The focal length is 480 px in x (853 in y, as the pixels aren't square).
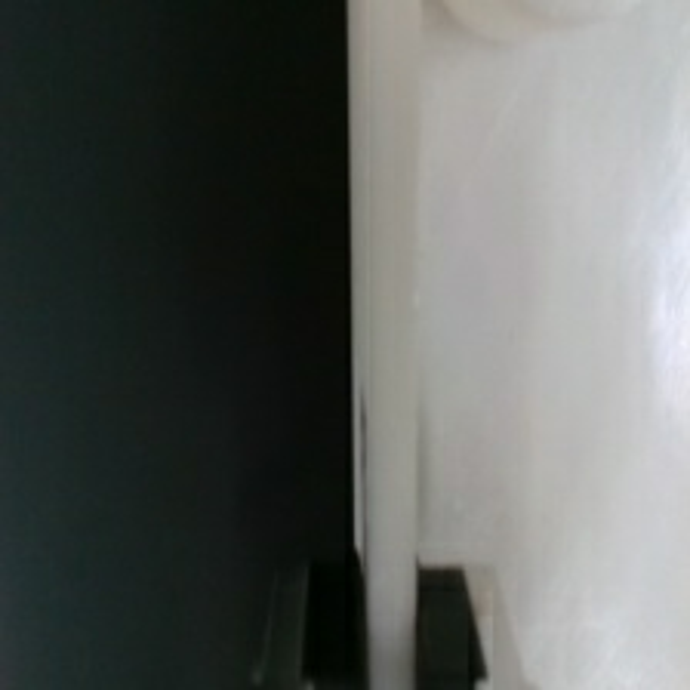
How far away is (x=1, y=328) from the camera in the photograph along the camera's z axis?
0.11m
